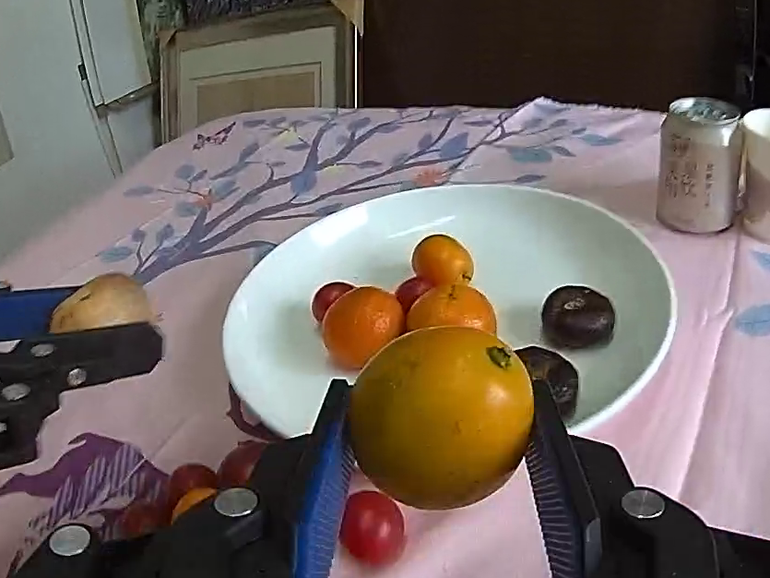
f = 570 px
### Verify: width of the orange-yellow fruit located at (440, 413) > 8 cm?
no

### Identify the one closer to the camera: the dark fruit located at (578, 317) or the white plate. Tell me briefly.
The dark fruit is closer to the camera.

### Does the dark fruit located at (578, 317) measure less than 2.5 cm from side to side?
no

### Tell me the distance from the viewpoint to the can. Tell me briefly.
36.1 cm, roughly.

